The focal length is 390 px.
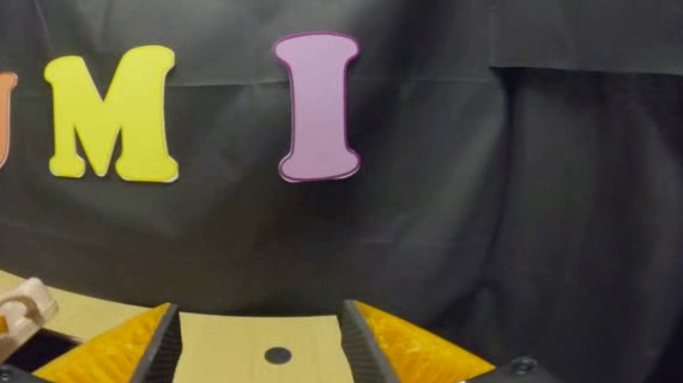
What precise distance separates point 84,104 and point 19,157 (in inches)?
10.23

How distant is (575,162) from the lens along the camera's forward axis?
69.9 cm

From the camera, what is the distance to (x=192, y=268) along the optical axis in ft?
2.608

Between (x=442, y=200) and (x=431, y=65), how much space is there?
0.322m

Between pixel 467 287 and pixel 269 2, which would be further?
pixel 467 287

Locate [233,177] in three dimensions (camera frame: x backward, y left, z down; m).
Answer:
(-0.731, 0.205, -0.031)

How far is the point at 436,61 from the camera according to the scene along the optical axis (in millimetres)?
777

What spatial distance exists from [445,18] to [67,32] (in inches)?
33.04

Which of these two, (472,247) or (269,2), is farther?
(472,247)

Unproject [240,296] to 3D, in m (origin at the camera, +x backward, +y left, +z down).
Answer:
(-0.823, 0.213, 0.265)

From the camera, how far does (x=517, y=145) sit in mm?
838

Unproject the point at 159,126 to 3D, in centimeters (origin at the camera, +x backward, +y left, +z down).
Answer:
(-70.4, 35.2, -14.7)

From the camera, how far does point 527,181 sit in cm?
81.9

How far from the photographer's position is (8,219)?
74.8 centimetres

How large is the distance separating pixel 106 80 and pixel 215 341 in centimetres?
67.0

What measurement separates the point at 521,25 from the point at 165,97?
2.540 ft

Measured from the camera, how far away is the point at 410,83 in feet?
2.532

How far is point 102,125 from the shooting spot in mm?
692

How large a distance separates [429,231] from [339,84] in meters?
0.399

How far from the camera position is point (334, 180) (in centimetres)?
77.7
